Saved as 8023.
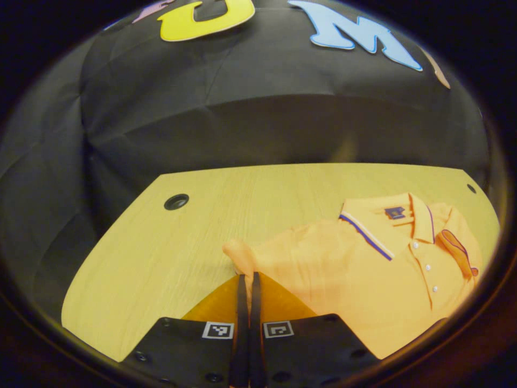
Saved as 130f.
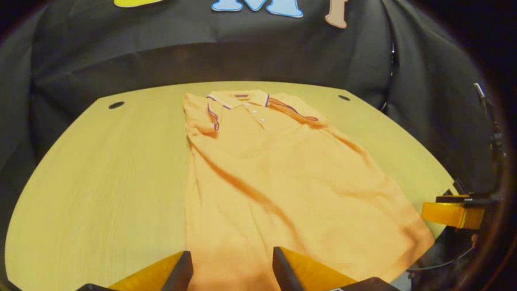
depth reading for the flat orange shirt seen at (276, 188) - 25 centimeters
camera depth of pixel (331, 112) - 57 centimeters
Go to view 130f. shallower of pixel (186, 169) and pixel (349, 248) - pixel (349, 248)
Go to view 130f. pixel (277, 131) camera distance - 40 centimeters
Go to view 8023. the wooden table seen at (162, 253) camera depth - 21 centimeters
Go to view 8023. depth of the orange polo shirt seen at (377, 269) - 14 centimeters
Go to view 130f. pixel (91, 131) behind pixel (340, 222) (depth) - 14 centimeters
